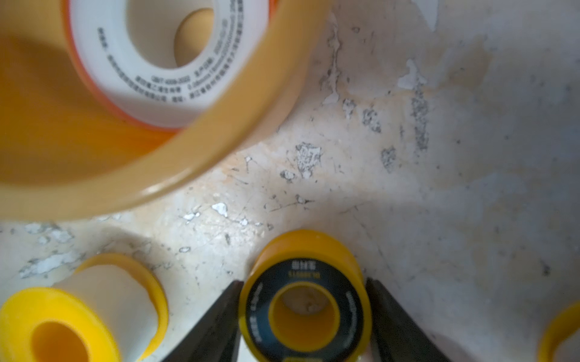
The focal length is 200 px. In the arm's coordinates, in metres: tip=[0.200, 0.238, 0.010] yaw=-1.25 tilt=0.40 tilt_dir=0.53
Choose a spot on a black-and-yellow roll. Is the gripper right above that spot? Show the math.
Black-and-yellow roll: pixel (304, 307)
Spot straight below the gripper: (297, 291)
Error right in the image ≈ 0.003 m
Error up in the image ≈ -0.007 m
Image right, in the arm's axes = (cos(yaw), sin(yaw)) = (cos(-1.25), sin(-1.25)) = (0.315, -0.949)
Image up, in the arm's axes = (-sin(yaw), cos(yaw)) = (0.949, 0.315)
Move = error right × image right + error up × image up = 0.003 × (0.315, -0.949) + (-0.007) × (0.949, 0.315) = (-0.006, -0.005) m
Target = tip + move = (0.200, 0.238) + (-0.006, -0.005) = (0.194, 0.233) m
Distance to move = √((-0.006)² + (-0.005)²) = 0.008 m
Lined up (within 0.02 m)? 0.008 < 0.02, so yes
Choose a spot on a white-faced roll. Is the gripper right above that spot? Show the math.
White-faced roll: pixel (121, 35)
Spot straight below the gripper: (297, 291)
Error right in the image ≈ -0.057 m
Error up in the image ≈ 0.095 m
Image right, in the arm's axes = (cos(yaw), sin(yaw)) = (cos(-1.25), sin(-1.25)) = (0.315, -0.949)
Image up, in the arm's axes = (-sin(yaw), cos(yaw)) = (0.949, 0.315)
Move = error right × image right + error up × image up = -0.057 × (0.315, -0.949) + 0.095 × (0.949, 0.315) = (0.072, 0.084) m
Target = tip + move = (0.200, 0.238) + (0.072, 0.084) = (0.272, 0.322) m
Distance to move = √(0.072² + 0.084²) = 0.111 m
Lined up (within 0.02 m)? 0.111 ≥ 0.02, so no
